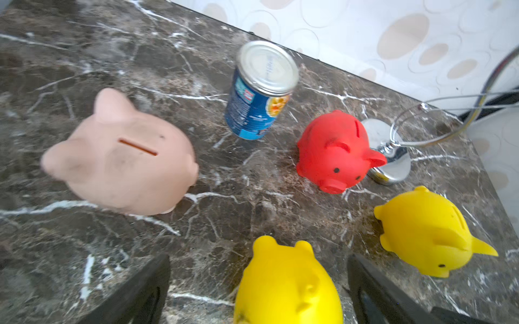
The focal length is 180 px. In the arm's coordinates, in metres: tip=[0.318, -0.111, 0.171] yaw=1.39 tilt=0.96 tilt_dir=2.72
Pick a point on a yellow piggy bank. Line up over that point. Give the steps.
Yellow piggy bank: pixel (287, 292)
Spot straight below the gripper: (216, 258)
Gap right in the picture ≈ 0.047 m
Gap up in the picture ≈ -0.022 m
Picture right, in the arm's axes = (cos(yaw), sin(yaw)) = (cos(1.39), sin(1.39)) = (0.180, 0.984)
Picture up, in the arm's axes = (-sin(yaw), cos(yaw)) = (-0.984, 0.180)
Move = gap right × picture right + gap up × picture up = 0.047 × (0.180, 0.984) + (-0.022) × (-0.984, 0.180) = (0.030, 0.042) m
Goal = tip + move = (0.318, -0.111) + (0.030, 0.042) = (0.348, -0.069) m
Length of the move = √(0.030² + 0.042²) = 0.052 m
Lined up to begin with (within 0.02 m)? 0.052 ≥ 0.02, so no
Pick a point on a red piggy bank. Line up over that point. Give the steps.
Red piggy bank: pixel (338, 158)
Spot straight below the gripper: (216, 258)
Gap right in the picture ≈ 0.138 m
Gap up in the picture ≈ 0.114 m
Picture right, in the arm's axes = (cos(yaw), sin(yaw)) = (cos(1.39), sin(1.39)) = (0.180, 0.984)
Picture up, in the arm's axes = (-sin(yaw), cos(yaw)) = (-0.984, 0.180)
Move = gap right × picture right + gap up × picture up = 0.138 × (0.180, 0.984) + 0.114 × (-0.984, 0.180) = (-0.087, 0.156) m
Goal = tip + move = (0.318, -0.111) + (-0.087, 0.156) = (0.231, 0.045) m
Length of the move = √((-0.087)² + 0.156²) = 0.179 m
Lined up to begin with (within 0.02 m)? 0.179 ≥ 0.02, so no
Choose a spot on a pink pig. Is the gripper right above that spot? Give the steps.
Pink pig: pixel (125, 162)
Spot straight below the gripper: (216, 258)
Gap right in the picture ≈ -0.095 m
Gap up in the picture ≈ 0.069 m
Picture right, in the arm's axes = (cos(yaw), sin(yaw)) = (cos(1.39), sin(1.39)) = (0.180, 0.984)
Picture up, in the arm's axes = (-sin(yaw), cos(yaw)) = (-0.984, 0.180)
Move = gap right × picture right + gap up × picture up = -0.095 × (0.180, 0.984) + 0.069 × (-0.984, 0.180) = (-0.085, -0.081) m
Goal = tip + move = (0.318, -0.111) + (-0.085, -0.081) = (0.233, -0.192) m
Length of the move = √((-0.085)² + (-0.081)²) = 0.117 m
Lined up (within 0.02 m)? 0.117 ≥ 0.02, so no
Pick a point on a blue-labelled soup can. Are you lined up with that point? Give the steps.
Blue-labelled soup can: pixel (265, 78)
Spot straight below the gripper: (216, 258)
Gap right in the picture ≈ 0.028 m
Gap up in the picture ≈ 0.191 m
Picture right, in the arm's axes = (cos(yaw), sin(yaw)) = (cos(1.39), sin(1.39)) = (0.180, 0.984)
Picture up, in the arm's axes = (-sin(yaw), cos(yaw)) = (-0.984, 0.180)
Move = gap right × picture right + gap up × picture up = 0.028 × (0.180, 0.984) + 0.191 × (-0.984, 0.180) = (-0.183, 0.062) m
Goal = tip + move = (0.318, -0.111) + (-0.183, 0.062) = (0.135, -0.049) m
Length of the move = √((-0.183)² + 0.062²) = 0.193 m
Lined up (within 0.02 m)? 0.193 ≥ 0.02, so no
